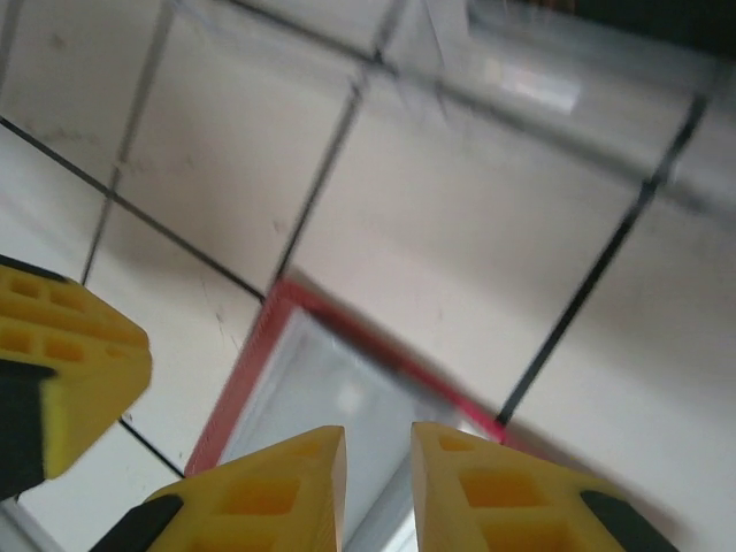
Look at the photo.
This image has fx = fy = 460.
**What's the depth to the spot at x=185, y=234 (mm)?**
199

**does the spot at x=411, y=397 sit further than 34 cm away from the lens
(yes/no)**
No

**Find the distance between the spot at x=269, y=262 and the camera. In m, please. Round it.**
0.18

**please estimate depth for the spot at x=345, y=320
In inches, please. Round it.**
7

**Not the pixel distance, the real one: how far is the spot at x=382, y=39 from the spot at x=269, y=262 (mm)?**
93

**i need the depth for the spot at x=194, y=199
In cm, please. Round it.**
20

